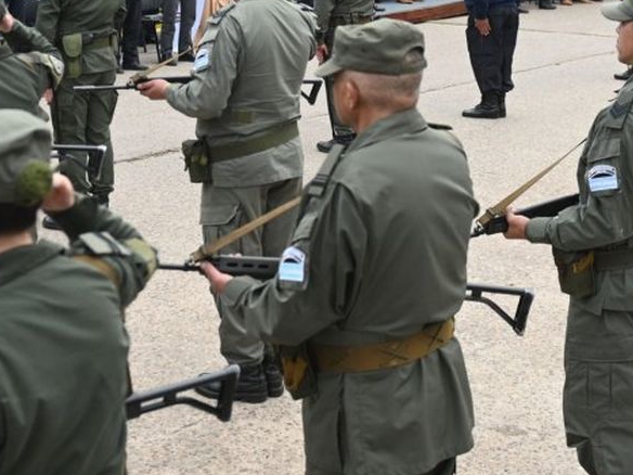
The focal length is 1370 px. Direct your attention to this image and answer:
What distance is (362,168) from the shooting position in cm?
368

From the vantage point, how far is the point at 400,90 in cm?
380

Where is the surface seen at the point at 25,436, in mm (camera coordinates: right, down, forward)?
(-567, 386, 2688)

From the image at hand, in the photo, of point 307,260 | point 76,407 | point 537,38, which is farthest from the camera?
point 537,38

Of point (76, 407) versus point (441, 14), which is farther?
point (441, 14)

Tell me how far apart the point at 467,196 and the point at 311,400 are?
0.73 meters

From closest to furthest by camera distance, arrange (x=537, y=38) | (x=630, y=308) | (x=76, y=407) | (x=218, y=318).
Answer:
(x=76, y=407) → (x=630, y=308) → (x=218, y=318) → (x=537, y=38)

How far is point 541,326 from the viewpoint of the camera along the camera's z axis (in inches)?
293

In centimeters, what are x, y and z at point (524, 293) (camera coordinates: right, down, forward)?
(70, 18, 465)

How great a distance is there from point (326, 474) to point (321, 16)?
777 centimetres

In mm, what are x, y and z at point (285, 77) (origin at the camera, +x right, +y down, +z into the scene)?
(-145, -752, 6409)

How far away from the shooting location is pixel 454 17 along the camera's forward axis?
20500 millimetres

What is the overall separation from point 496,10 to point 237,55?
267 inches

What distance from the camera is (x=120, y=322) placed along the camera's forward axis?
2.95m

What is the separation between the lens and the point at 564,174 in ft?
36.1

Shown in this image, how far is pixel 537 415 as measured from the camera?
6.32 meters

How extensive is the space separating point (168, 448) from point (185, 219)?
3.50m

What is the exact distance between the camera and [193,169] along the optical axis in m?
6.41

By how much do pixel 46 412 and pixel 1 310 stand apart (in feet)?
0.72

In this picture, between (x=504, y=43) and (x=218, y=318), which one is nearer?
(x=218, y=318)

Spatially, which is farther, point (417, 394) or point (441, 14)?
point (441, 14)

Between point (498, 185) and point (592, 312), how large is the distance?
5501 millimetres

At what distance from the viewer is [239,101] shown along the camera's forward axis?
631cm
